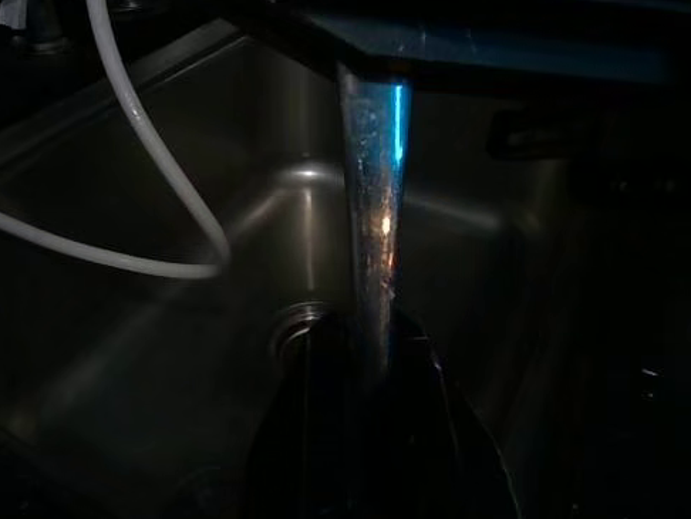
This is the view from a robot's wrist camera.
- If you measured from the camera, would the shiny handle @ column 371, row 209 or pixel column 202, row 222 be closer?
= shiny handle @ column 371, row 209
- quick q: pixel column 225, row 141 farther from cam than the white hose @ column 151, row 140?
= yes
- Looking at this photo, what's the depth of pixel column 22, row 250 (inches)? Leave out the unit.
= 15.4
- distance camera pixel column 84, row 424
In inches, please. Leave out the unit.
= 17.1
- How far from the camera would you say pixel column 457, row 430 is (inches)? Leave out the unit.
= 2.9
- Is pixel column 501, row 286 nearer to the camera than pixel column 484, row 44, or the other way round?
= pixel column 484, row 44
- How far from the white hose @ column 151, row 140 is pixel column 202, row 222 (inches)? Leave out the unit.
= 2.2
